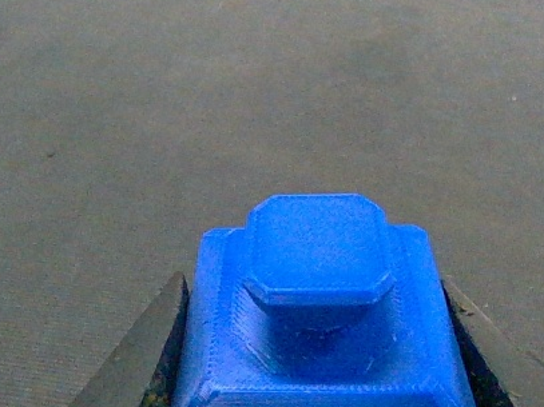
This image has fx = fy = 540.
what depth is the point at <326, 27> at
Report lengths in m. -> approx. 0.573 m
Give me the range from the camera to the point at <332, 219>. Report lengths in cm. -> approx. 8.0 cm
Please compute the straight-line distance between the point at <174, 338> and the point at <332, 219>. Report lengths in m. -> approx. 0.029 m
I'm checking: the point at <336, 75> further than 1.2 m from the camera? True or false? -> false
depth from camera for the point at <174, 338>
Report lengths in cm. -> approx. 8.0 cm
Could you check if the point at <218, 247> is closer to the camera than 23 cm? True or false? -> true
